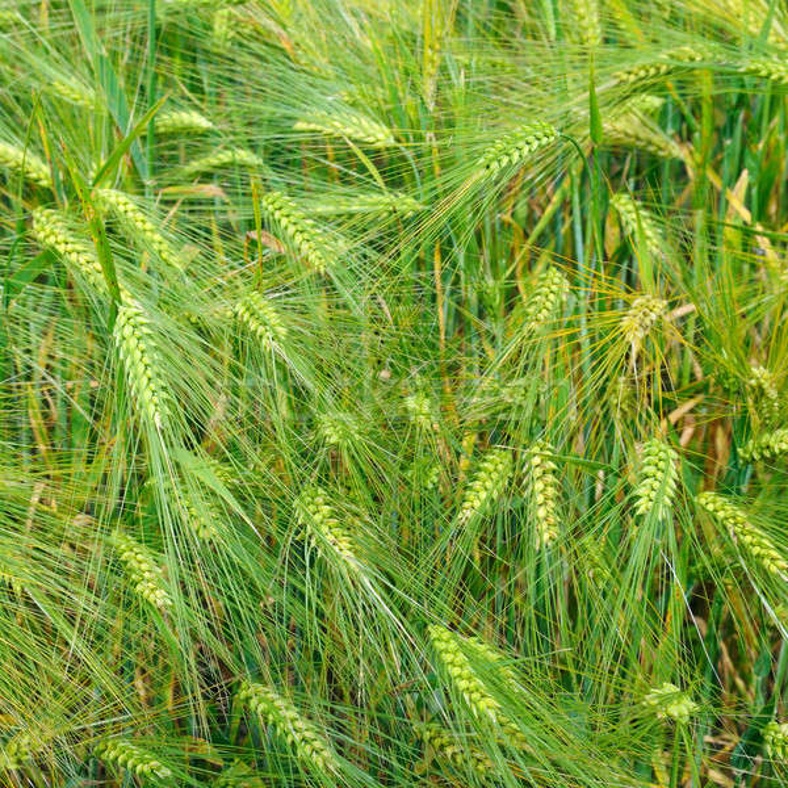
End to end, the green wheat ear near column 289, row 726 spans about 7.8 centimeters.
